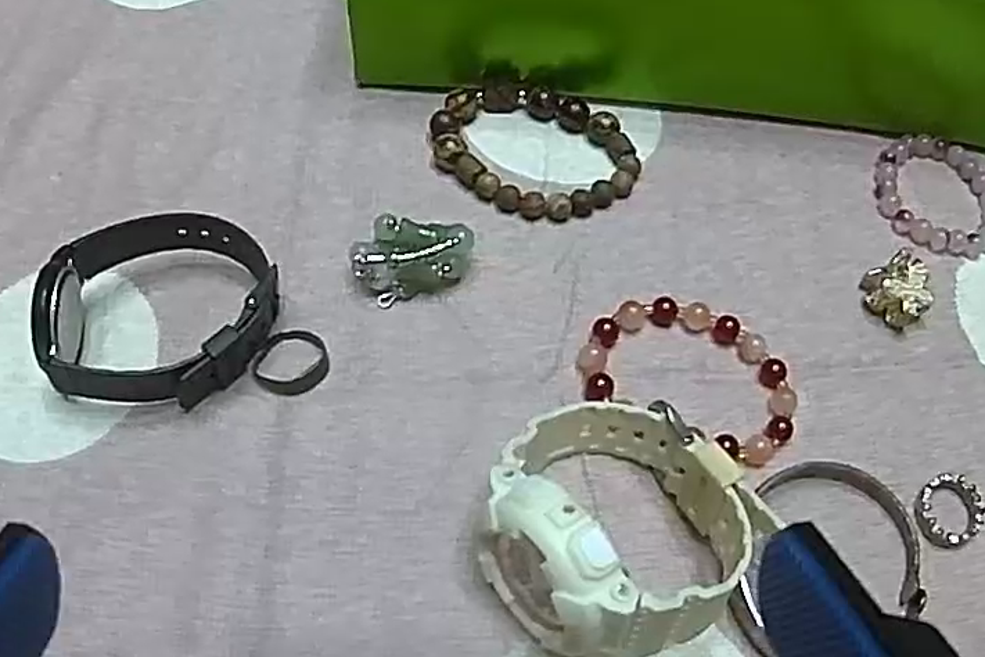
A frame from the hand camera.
Grasp planning: width of the black watch at (54, 316)?

about 70 millimeters

Which lies at a shorter distance from the camera: the black watch at (54, 316) or the cream watch at (554, 567)?

the cream watch

From the camera, how far is the gold charm at (901, 291)?

about 232 millimeters

